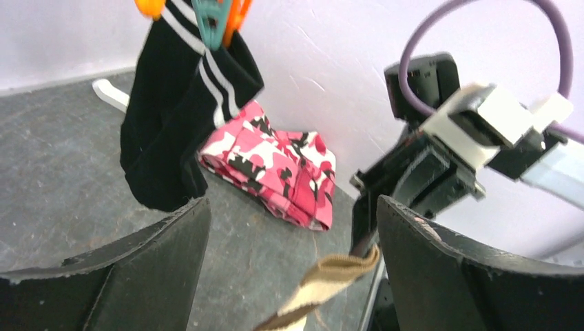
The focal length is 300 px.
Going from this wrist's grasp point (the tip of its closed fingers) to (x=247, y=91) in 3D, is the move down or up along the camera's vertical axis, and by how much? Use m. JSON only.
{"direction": "up", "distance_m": 0.071}

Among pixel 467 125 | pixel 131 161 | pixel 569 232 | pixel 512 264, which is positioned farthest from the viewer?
pixel 569 232

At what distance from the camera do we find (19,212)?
385mm

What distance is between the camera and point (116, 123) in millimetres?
555

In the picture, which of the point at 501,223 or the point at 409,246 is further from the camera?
the point at 501,223

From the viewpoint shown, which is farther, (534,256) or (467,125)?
(534,256)

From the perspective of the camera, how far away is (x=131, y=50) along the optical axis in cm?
67.5

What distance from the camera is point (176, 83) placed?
0.276 metres

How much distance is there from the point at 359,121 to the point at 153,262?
2.211ft

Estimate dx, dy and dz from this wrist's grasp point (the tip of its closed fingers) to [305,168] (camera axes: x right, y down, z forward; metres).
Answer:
(0.021, -0.014, 0.504)

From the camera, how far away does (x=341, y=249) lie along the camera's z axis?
62.5cm

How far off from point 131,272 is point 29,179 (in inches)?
18.75

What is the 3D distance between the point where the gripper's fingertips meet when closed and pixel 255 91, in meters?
0.092

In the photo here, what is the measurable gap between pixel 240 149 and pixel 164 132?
0.919ft

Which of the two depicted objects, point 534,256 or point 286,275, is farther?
point 534,256

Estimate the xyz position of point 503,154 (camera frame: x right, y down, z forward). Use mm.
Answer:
(197, -11, 280)

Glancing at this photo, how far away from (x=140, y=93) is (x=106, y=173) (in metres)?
0.240

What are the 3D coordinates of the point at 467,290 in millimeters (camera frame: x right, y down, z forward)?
(41, 30, 70)

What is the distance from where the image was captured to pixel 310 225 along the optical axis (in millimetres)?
614

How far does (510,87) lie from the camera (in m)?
0.566

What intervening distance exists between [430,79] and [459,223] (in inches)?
22.24

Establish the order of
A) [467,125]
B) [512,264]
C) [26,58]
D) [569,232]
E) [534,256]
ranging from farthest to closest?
[534,256], [569,232], [26,58], [467,125], [512,264]

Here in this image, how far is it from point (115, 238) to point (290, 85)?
0.509 metres

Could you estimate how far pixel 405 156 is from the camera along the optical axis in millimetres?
256

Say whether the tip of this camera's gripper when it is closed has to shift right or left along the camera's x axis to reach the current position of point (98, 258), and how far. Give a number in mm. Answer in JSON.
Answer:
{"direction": "left", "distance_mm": 49}

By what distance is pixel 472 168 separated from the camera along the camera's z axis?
0.808 ft

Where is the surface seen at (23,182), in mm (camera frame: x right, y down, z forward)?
(-381, 22, 410)
